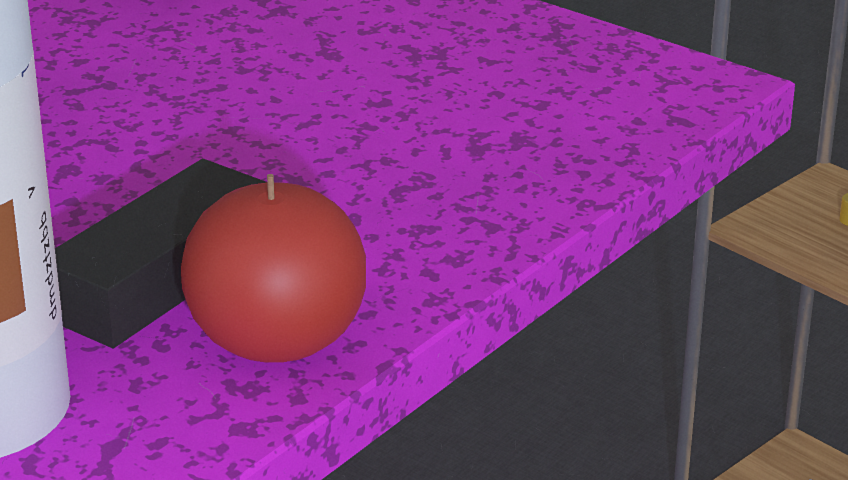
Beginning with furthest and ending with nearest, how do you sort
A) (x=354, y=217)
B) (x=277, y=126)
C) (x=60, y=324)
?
(x=277, y=126)
(x=354, y=217)
(x=60, y=324)

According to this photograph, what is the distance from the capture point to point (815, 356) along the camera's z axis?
2.121 m

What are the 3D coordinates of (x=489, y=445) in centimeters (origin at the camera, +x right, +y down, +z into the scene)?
(6.4, 20.2, 198.8)

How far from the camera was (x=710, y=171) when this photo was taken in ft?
3.232

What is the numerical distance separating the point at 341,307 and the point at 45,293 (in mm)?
115

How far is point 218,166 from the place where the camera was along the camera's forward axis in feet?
2.927

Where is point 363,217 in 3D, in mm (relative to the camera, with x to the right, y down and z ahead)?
(-27, -10, 912)

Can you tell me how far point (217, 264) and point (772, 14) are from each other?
2.162 metres

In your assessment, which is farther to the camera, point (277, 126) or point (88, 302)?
point (277, 126)

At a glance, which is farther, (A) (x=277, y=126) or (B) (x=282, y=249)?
(A) (x=277, y=126)

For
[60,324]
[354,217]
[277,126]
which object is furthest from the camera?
[277,126]

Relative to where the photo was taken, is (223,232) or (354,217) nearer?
(223,232)

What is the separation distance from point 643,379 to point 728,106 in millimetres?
1102

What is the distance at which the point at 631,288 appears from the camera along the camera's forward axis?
2.232 meters

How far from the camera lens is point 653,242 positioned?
231.5cm

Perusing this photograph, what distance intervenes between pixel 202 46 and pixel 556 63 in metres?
0.185

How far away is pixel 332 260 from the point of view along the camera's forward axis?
0.782m

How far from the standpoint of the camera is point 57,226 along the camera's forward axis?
905mm

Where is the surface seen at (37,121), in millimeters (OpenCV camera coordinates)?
(-138, -42, 723)

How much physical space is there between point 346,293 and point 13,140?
0.492 ft

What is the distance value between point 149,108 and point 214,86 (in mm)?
38

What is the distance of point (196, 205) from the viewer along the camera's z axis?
0.863 meters

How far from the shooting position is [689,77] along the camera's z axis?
3.386 ft
